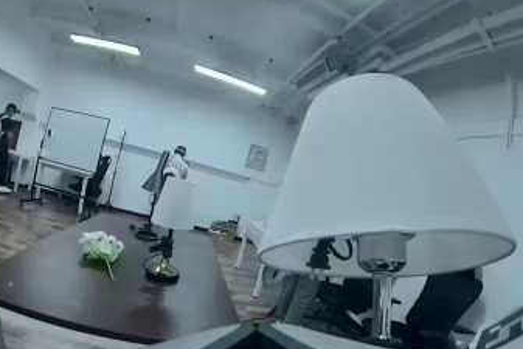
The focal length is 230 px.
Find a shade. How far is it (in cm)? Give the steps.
Pixel: (176, 205)
Endpoints: (173, 177), (173, 228)
Span in the image = 228 - 177 = 51 px
Physical span ≈ 17.5 cm
Distance = focal length × physical span / span in the image = 230 × 17.5 / 51 = 78.9 cm
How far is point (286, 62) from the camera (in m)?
3.301
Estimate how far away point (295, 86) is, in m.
3.488
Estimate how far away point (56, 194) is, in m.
4.048
